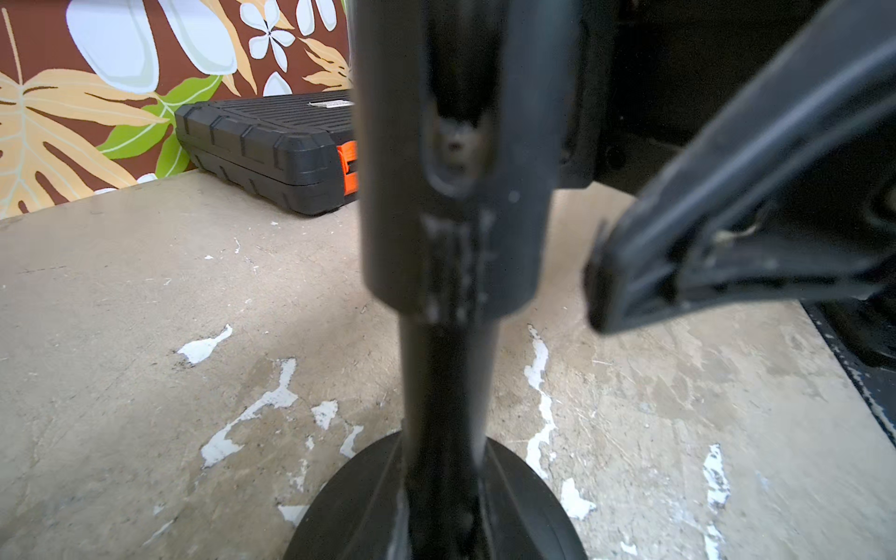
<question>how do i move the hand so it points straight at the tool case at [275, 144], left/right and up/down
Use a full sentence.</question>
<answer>The alignment correction needed for the tool case at [275, 144] in the end effector's frame is 16.5 centimetres to the left and 5.6 centimetres up.</answer>
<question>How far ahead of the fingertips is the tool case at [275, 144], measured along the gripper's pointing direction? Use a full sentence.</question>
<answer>The along-axis distance from the fingertips to the tool case at [275, 144] works out to 26.5 centimetres.</answer>
